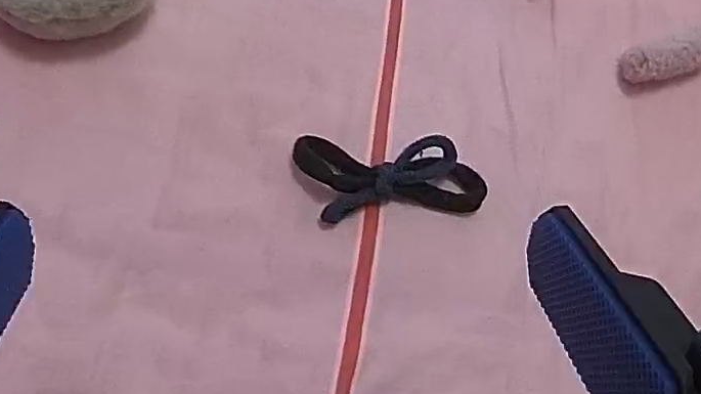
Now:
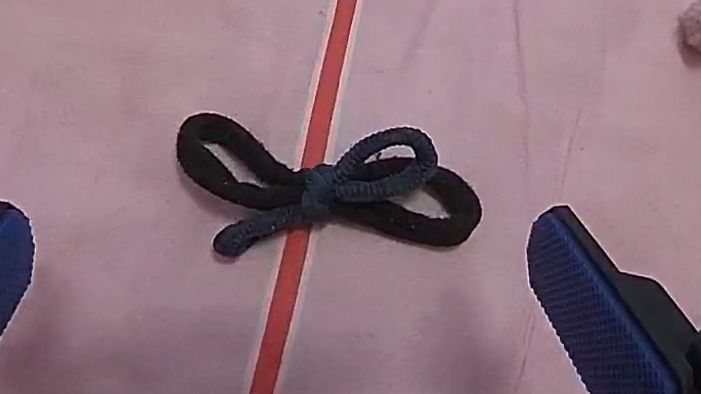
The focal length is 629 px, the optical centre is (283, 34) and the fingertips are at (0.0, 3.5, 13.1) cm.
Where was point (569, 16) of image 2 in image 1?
[539, 66]
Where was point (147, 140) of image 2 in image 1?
[267, 156]
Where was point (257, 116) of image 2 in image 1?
[338, 137]
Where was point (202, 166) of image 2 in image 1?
[312, 166]
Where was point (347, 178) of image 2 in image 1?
[402, 169]
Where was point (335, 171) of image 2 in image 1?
[395, 165]
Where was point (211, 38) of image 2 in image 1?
[302, 89]
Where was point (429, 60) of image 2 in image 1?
[447, 98]
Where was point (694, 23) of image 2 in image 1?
[627, 63]
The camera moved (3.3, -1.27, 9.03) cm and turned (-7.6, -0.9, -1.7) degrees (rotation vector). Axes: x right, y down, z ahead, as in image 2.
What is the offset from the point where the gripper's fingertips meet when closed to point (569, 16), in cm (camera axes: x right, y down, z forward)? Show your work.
Same point in image 1: (539, 66)
Lens distortion: too large to triangulate
Depth by eye ~ 18.9 cm
Right of the camera ~ 9.3 cm
Down from the camera ~ -0.6 cm
Offset = (right, down, depth) - fingertips = (9.3, -0.6, 18.9) - (0.0, 3.5, 13.1) = (9.3, -4.1, 5.8) cm
If I closed now, would that point be between the fingertips? no
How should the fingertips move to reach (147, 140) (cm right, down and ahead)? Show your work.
Same point in image 1: (267, 156)
Lens distortion: small
With the camera's turn undone = (267, 156) rotated by (7.6, 0.9, 1.7) degrees = (275, 71)
Disparity in x = 275 - 147 = 128 px
Pixels from centre = 275 - 283 = -8 px
Depth = (focal length * move right - pixels from centre * move ahead) / disparity = (629 * 3.3 - (-8) * 9.03) / 128 = (2075.7 - (-72.24)) / 128 = 2147.94 / 128 = 16.8 cm
Right of the camera = (x - centre x) * depth / focal length = (147 - 283) * 16.8 / 629 = -3.6 cm
Down from the camera = (y - centre y) * depth / focal length = (140 - 34) * 16.8 / 629 = 2.8 cm
Offset = (right, down, depth) - fingertips = (-3.6, 2.8, 16.8) - (0.0, 3.5, 13.1) = (-3.6, -0.7, 3.7) cm
If I closed now, would that point be between the fingertips? no
